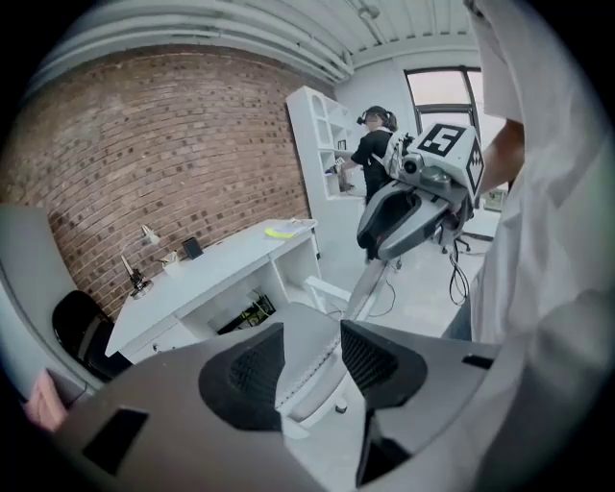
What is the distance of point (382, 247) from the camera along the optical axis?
0.467ft

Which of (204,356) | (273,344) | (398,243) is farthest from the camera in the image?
(398,243)

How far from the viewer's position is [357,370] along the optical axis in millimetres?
88

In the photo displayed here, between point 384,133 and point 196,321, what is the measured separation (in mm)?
1789

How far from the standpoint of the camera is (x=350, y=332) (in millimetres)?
99

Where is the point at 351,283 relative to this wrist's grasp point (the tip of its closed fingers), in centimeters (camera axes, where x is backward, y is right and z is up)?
(-124.9, 38.7, -29.7)

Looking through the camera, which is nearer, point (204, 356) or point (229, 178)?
point (204, 356)

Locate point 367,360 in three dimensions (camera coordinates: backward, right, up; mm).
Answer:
(-80, 39, -77)

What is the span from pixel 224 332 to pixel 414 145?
1519mm

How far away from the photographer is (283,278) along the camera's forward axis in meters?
1.418

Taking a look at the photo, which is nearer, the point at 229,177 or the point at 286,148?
the point at 229,177

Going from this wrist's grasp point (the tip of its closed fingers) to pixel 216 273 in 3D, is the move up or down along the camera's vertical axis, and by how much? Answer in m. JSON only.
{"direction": "down", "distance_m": 0.059}

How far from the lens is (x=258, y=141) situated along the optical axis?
3.502ft

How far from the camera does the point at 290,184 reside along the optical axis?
1437 millimetres

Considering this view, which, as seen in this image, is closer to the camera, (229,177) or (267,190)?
(229,177)

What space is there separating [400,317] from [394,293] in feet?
0.809

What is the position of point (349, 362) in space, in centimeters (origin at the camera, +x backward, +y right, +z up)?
(-9.8, 3.1, -9.3)

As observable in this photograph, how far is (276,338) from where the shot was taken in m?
0.090

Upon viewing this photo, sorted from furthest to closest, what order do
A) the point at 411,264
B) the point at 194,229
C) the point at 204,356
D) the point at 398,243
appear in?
the point at 411,264
the point at 194,229
the point at 398,243
the point at 204,356

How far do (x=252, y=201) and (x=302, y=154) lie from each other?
2.389ft

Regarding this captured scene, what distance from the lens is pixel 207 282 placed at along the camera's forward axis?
0.517m

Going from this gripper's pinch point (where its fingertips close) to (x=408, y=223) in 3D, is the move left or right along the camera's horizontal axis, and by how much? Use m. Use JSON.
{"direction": "right", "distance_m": 0.096}

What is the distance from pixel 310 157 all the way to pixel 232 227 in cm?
99.6

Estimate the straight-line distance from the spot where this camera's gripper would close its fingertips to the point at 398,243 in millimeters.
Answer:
104

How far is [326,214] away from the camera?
1533 millimetres

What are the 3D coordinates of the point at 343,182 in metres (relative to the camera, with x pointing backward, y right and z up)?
(-1.881, 0.457, 0.916)

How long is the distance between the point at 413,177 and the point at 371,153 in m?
1.057
